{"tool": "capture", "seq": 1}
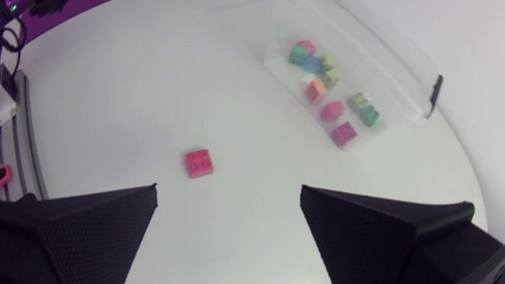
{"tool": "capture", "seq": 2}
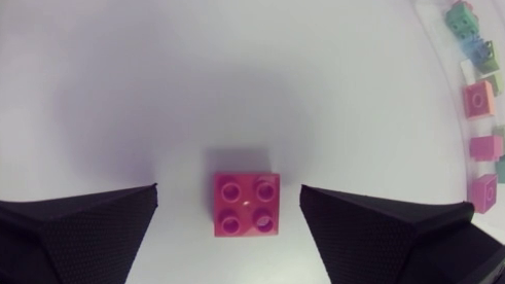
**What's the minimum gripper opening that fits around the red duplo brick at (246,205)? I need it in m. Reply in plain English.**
Looks like 0.031 m.

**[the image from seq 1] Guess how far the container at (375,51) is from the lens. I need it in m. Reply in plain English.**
The container at (375,51) sits about 0.357 m away.

